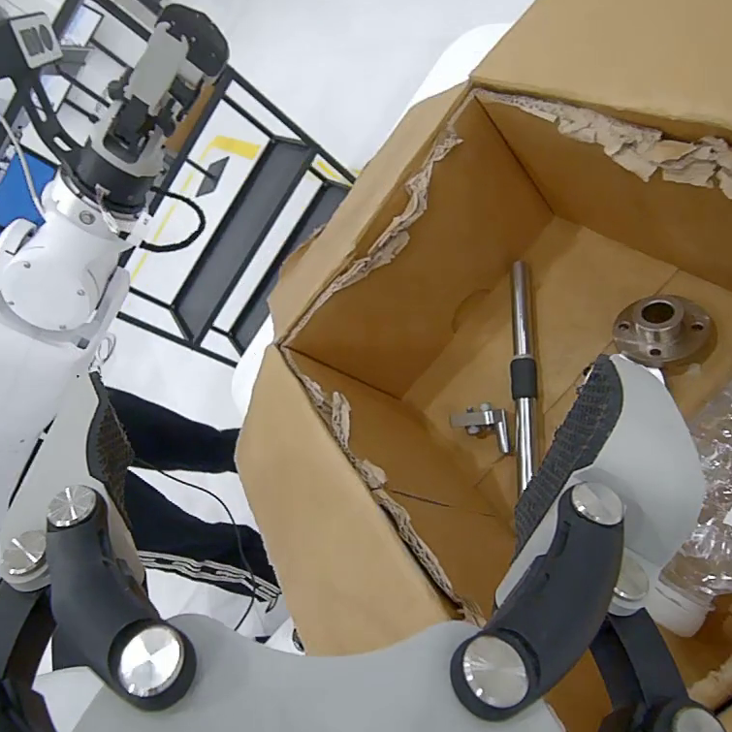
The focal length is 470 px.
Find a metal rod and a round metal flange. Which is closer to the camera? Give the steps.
Metal rod: at (521, 324), depth ≈ 38.5 cm
Round metal flange: at (667, 328), depth ≈ 29.4 cm
Comparison: 29.4 < 38.5
Closer to the camera: round metal flange
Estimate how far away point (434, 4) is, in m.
1.867
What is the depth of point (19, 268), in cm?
37.8
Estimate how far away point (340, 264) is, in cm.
34.9
